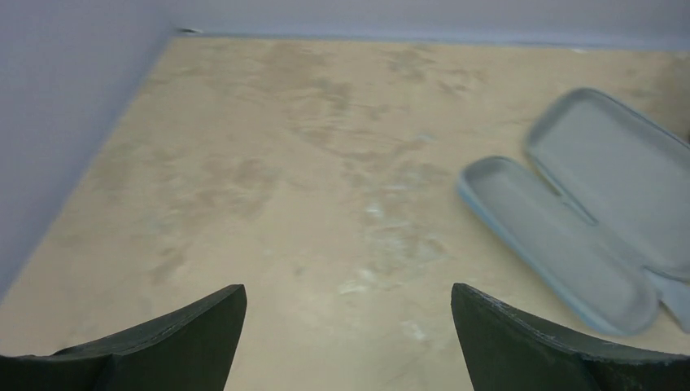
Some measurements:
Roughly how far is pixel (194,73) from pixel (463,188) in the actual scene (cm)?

Close to 52.2cm.

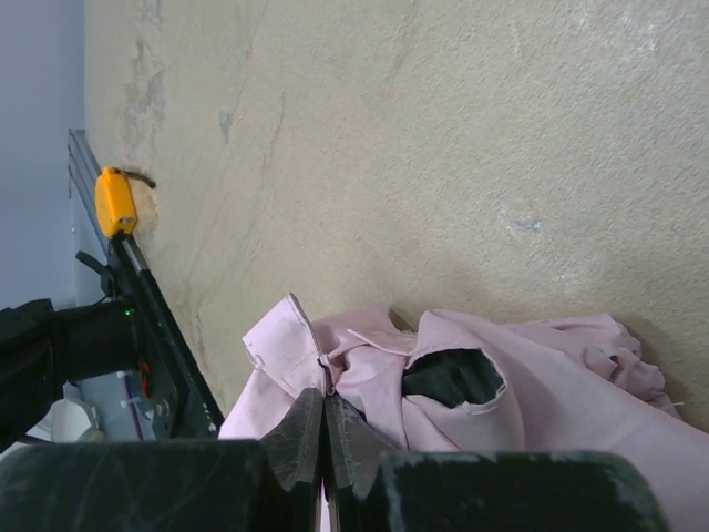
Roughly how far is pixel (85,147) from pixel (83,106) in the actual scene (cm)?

Close to 5.6cm.

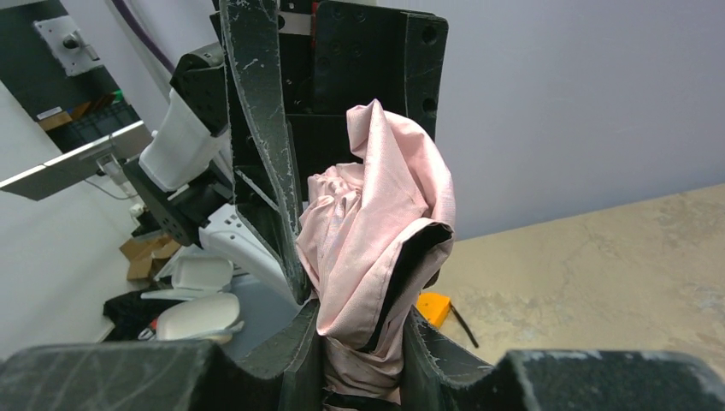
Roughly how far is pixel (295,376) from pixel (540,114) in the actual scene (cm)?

Close to 61.5cm.

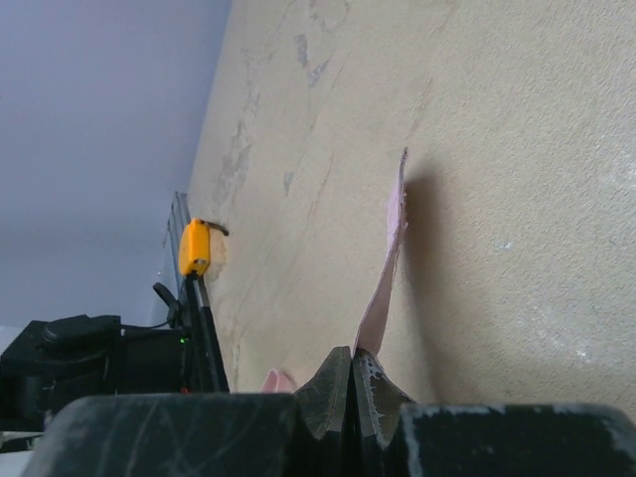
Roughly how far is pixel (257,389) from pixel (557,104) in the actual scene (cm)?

Close to 26.0cm.

